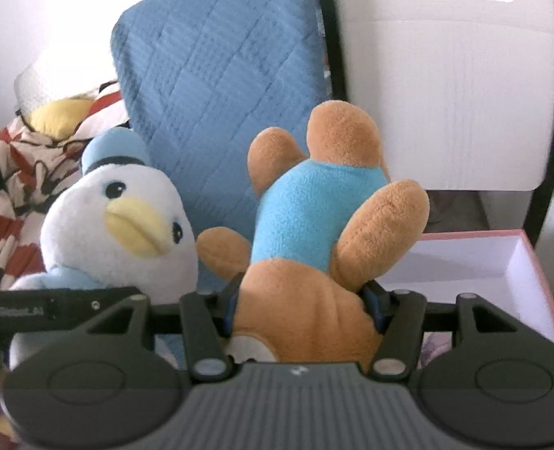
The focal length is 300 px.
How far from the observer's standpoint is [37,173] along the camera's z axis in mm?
701

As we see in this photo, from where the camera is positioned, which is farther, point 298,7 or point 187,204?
point 187,204

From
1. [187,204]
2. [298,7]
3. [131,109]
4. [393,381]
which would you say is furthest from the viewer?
[187,204]

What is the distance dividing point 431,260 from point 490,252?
107mm

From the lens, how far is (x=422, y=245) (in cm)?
44.2

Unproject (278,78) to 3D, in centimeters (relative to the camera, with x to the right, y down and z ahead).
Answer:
(-0.1, -18.2, 35.3)

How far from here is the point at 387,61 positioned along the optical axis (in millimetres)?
318

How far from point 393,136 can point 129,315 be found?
384mm

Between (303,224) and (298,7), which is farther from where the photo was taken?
(298,7)

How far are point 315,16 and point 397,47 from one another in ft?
0.351

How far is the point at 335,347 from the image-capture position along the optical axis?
0.300ft

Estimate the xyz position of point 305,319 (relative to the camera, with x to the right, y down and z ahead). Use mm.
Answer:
(9, 30, 94)

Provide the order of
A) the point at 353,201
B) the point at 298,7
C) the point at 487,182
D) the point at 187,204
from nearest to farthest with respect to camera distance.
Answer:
the point at 353,201 < the point at 298,7 < the point at 487,182 < the point at 187,204

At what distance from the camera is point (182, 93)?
0.421 m

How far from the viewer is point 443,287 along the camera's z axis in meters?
0.471

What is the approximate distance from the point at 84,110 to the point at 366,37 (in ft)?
4.663

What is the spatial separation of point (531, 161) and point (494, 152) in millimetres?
69

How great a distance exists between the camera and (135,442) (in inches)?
1.45

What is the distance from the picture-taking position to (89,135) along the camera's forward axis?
100.3 cm

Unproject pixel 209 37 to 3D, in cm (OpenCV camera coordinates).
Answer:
(-9.6, -25.0, 35.0)

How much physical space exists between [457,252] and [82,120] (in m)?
1.519

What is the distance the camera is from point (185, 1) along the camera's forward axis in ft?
1.070

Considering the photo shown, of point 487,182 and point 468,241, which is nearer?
point 487,182
